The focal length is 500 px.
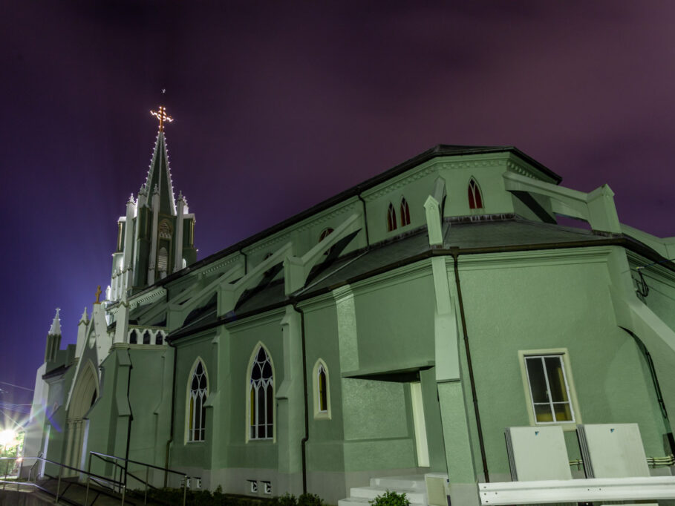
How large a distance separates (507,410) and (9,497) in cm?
1663

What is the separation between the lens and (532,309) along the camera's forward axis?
12.3 meters

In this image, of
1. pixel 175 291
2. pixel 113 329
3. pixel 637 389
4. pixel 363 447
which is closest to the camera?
pixel 637 389

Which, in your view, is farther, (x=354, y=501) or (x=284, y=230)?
(x=284, y=230)

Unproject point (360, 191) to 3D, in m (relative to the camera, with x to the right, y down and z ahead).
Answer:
(0.93, -2.51, 20.07)

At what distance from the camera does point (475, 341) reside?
12055mm

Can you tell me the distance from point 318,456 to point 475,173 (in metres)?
10.8

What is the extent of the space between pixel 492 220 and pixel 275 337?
8342 millimetres

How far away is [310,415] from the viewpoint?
14.8 metres

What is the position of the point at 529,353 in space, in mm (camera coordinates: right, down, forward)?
(4620, 2416, 11873)

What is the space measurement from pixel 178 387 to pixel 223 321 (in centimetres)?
435

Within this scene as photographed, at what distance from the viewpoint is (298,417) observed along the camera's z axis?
49.1ft

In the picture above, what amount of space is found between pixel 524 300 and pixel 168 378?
1514 centimetres

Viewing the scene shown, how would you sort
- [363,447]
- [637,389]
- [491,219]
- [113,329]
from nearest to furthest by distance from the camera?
[637,389]
[363,447]
[491,219]
[113,329]

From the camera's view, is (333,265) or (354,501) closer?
(354,501)

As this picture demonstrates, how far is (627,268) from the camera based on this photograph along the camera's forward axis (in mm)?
12173

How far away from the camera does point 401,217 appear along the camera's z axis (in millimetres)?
18717

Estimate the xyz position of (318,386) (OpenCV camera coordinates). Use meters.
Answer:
(-0.56, 4.03, 14.94)

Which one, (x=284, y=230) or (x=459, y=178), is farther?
(x=284, y=230)

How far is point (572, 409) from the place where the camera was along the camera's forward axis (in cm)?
1145

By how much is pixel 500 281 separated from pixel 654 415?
176 inches

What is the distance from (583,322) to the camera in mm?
11986

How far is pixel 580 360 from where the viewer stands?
11.7 metres
